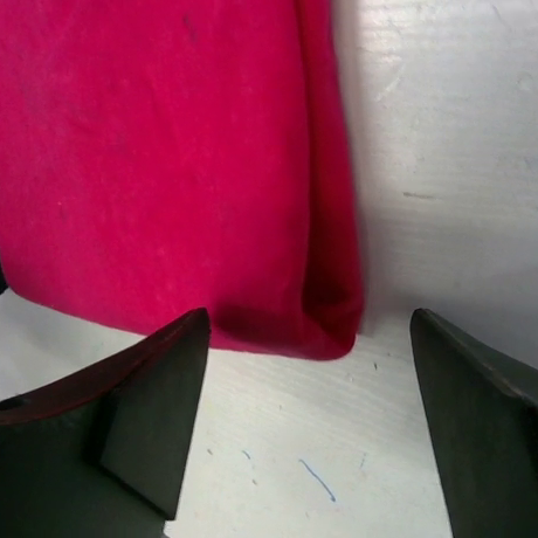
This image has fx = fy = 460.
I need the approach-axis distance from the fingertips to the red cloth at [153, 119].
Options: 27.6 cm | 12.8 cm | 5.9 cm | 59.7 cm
5.9 cm
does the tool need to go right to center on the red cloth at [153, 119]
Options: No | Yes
No
